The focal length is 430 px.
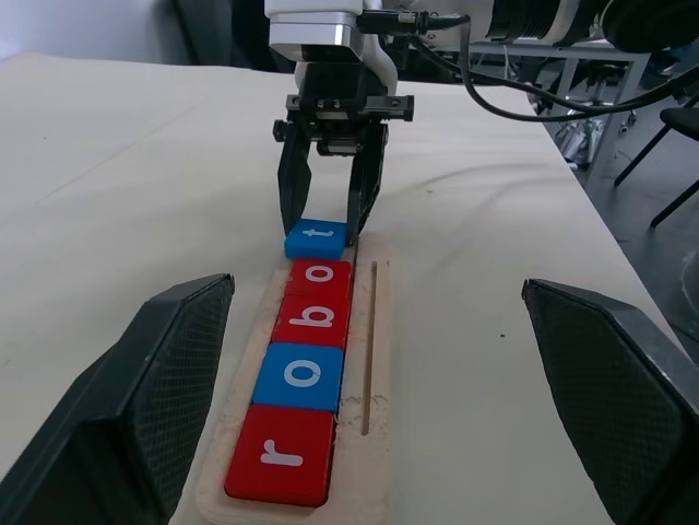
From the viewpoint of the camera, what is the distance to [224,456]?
147mm

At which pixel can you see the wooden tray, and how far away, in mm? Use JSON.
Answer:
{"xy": [378, 360], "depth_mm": 186}

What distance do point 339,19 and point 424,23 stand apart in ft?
0.13

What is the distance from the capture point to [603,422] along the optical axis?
2.77 inches

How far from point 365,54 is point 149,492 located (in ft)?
0.70

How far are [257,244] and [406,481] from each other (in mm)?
167

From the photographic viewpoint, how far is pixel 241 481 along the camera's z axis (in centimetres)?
13.6

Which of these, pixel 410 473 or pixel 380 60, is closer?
pixel 410 473

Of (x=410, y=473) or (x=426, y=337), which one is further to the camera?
(x=426, y=337)

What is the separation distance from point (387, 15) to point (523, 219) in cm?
17.9

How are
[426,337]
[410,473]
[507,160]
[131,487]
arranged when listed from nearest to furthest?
[131,487]
[410,473]
[426,337]
[507,160]

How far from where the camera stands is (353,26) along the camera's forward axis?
0.20 m

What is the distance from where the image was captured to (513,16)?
0.831ft

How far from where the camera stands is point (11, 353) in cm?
19.3

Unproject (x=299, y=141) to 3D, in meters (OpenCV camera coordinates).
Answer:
(-0.030, -0.073, 0.256)

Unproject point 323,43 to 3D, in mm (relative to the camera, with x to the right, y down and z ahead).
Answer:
(-12, -102, 197)

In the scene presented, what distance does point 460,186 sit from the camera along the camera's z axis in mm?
352

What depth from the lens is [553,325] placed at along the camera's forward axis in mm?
90
